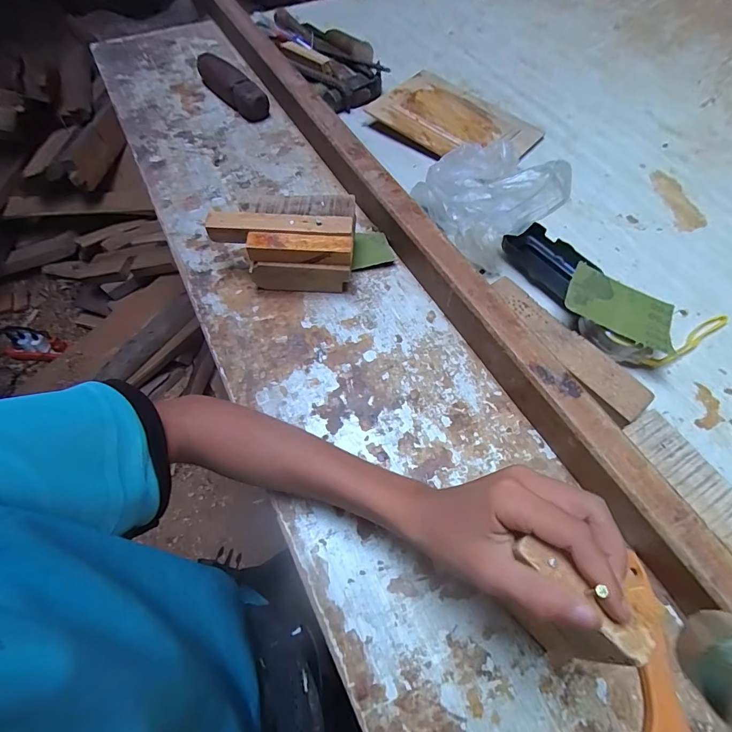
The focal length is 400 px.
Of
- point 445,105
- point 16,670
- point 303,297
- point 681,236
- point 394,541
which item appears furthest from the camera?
point 445,105

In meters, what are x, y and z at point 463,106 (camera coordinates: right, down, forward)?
(0.143, -0.383, 0.596)

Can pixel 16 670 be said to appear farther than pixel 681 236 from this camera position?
No

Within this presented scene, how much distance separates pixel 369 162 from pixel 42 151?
5.391 ft

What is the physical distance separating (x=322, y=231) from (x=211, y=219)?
11.5 cm

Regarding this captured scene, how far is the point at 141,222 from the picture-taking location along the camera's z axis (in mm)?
1376

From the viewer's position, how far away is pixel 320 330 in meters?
0.420

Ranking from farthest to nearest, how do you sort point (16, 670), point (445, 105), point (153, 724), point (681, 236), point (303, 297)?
point (445, 105)
point (681, 236)
point (303, 297)
point (153, 724)
point (16, 670)

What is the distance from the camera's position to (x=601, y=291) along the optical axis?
0.401 metres

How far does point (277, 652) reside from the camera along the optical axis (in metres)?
0.375

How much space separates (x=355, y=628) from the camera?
0.290 meters

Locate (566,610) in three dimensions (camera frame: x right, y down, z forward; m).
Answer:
(0.095, 0.115, 0.191)

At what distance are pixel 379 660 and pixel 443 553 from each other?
0.374 feet

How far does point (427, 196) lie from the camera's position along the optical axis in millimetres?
478

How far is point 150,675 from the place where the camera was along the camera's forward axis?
0.691ft

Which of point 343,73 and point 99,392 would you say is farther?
point 343,73

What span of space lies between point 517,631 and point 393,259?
0.366 m

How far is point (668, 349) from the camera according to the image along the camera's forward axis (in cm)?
38.0

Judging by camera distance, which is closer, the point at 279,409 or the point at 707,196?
the point at 279,409

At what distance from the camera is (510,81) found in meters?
0.674

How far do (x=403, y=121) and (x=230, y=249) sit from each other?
31.0 centimetres

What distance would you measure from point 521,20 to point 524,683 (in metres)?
1.021

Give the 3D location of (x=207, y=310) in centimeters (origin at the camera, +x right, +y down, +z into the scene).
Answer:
(-17.0, -6.0, 43.5)
